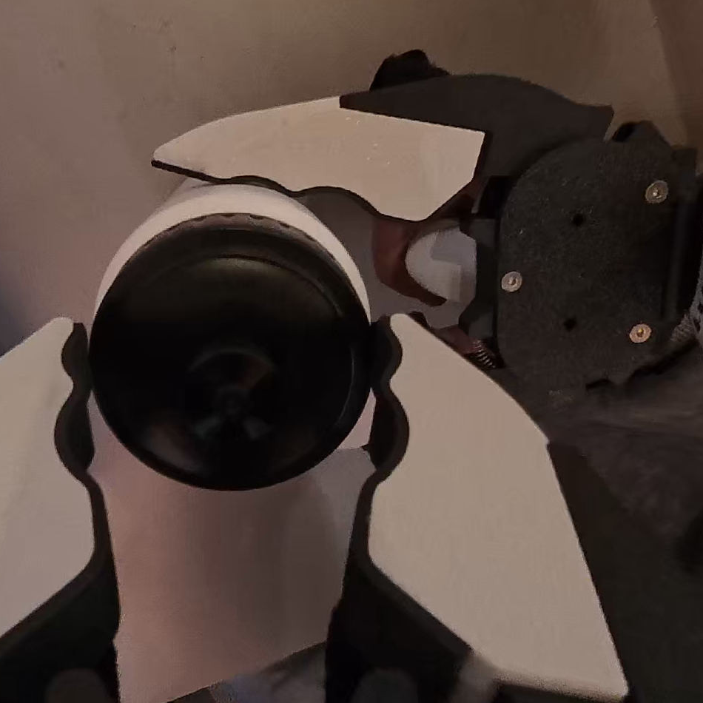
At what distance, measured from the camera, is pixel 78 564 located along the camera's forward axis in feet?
0.21

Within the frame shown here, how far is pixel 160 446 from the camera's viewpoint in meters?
0.13

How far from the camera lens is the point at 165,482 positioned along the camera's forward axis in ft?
1.18

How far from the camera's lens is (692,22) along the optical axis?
330 millimetres

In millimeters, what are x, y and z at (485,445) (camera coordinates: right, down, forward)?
(18, 15, 95)

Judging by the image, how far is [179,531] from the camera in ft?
1.23

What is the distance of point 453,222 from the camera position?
0.21 meters

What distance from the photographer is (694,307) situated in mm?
187

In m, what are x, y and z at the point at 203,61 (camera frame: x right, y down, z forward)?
(-0.078, -0.142, 0.290)

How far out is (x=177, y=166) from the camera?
0.17 m

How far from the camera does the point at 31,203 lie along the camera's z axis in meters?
0.29
